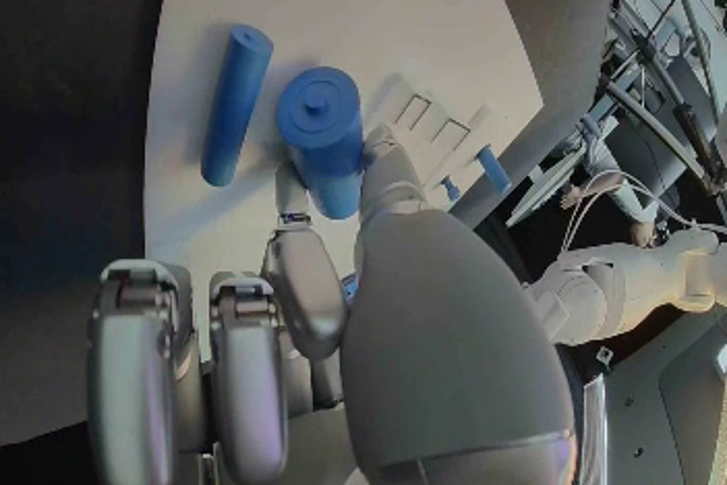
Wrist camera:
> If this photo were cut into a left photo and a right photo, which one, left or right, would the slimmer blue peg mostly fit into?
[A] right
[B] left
B
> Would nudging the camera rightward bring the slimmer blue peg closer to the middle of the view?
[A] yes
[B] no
B
